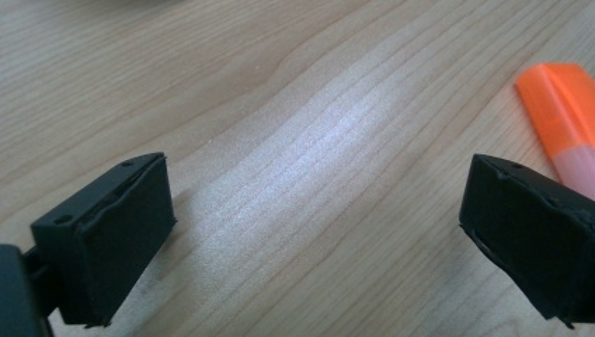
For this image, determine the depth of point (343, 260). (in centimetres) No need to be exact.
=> 10
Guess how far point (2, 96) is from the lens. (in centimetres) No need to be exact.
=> 11
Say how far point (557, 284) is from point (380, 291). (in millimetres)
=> 46
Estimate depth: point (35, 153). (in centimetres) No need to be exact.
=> 10
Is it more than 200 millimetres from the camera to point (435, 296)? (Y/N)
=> N.
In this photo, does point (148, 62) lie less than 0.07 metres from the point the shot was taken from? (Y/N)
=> N.
